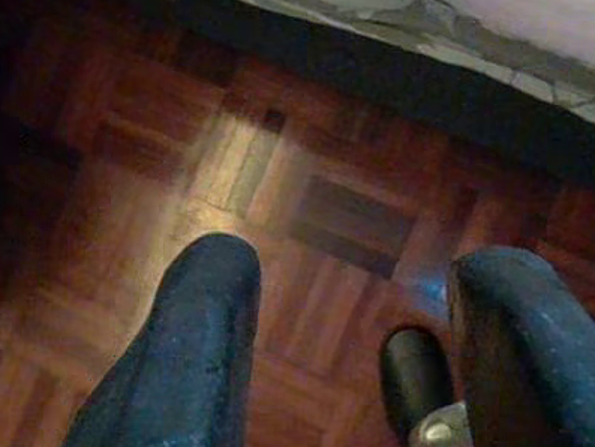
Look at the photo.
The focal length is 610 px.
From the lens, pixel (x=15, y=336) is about 71.0 cm away.
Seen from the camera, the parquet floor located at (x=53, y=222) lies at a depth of 71.3 cm.
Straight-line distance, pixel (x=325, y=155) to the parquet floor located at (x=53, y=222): 32.5 cm.
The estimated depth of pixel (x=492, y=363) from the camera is 8.2 cm.
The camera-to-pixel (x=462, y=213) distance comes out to 65.7 cm.
